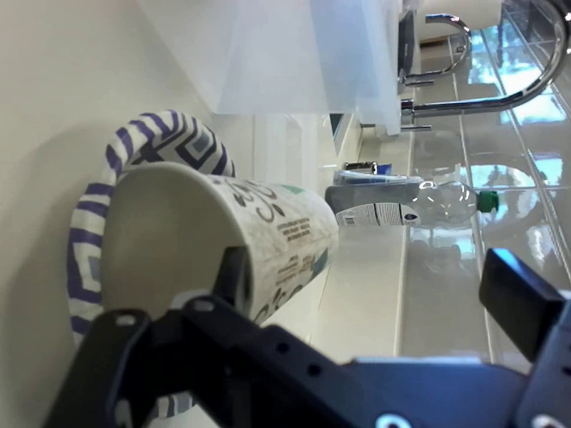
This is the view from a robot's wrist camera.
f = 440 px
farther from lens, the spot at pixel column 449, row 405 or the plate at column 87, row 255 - The plate at column 87, row 255
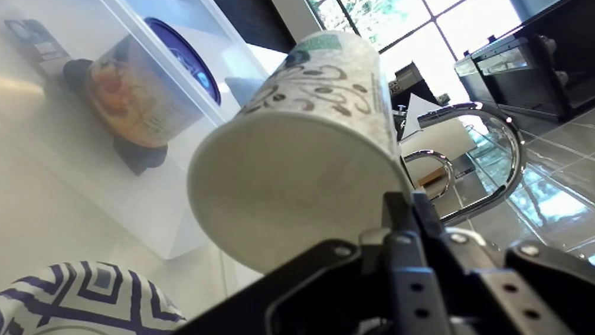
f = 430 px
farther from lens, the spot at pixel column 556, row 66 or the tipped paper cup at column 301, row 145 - The spot at pixel column 556, row 66
